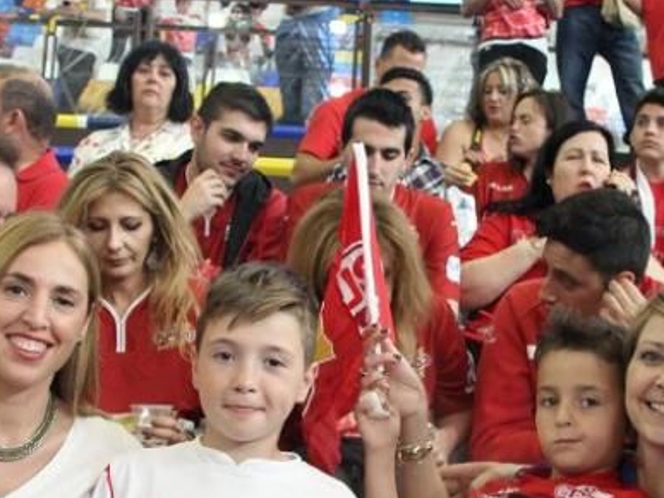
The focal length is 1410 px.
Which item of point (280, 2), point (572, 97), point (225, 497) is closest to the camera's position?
point (225, 497)

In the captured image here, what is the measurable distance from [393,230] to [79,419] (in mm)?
1168

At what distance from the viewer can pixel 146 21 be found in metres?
9.41

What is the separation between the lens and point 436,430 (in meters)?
3.51

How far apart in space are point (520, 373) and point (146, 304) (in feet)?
3.09

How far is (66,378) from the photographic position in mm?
2765

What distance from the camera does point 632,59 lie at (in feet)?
24.8

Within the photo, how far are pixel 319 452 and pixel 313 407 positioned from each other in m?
0.12

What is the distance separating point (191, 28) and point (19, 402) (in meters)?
6.95

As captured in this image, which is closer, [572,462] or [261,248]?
[572,462]

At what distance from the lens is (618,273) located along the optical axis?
348 centimetres

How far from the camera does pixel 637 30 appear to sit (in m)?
7.53

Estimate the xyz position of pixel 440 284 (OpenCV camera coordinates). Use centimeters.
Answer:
(33, 11, 429)

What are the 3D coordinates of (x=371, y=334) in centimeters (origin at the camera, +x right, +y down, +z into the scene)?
(8, 18, 293)

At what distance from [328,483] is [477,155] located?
3.73 m

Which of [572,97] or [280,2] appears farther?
[280,2]

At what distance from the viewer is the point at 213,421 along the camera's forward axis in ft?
8.43

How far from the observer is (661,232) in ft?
16.8

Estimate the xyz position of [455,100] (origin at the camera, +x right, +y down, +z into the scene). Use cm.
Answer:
(78, -92, 891)

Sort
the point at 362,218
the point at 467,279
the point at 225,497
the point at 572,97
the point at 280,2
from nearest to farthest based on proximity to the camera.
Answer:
the point at 225,497 → the point at 362,218 → the point at 467,279 → the point at 572,97 → the point at 280,2

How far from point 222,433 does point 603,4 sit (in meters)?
5.47

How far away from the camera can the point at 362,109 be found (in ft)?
14.6

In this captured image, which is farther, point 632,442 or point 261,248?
point 261,248
